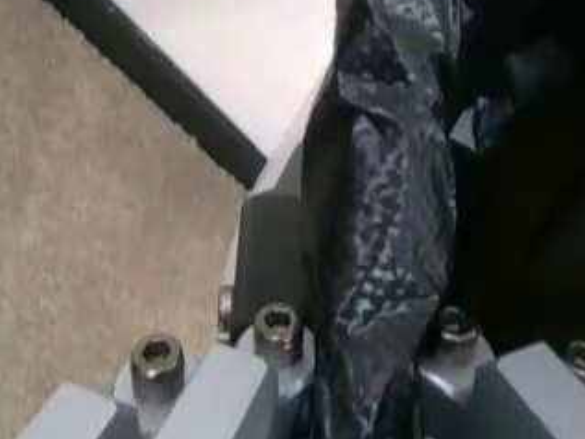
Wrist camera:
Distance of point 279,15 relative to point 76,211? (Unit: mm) 228
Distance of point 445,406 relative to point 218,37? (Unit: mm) 488
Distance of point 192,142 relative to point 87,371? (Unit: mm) 221
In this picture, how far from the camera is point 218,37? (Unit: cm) 54.9
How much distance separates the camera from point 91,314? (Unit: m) 0.545
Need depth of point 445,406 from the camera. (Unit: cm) 9.3
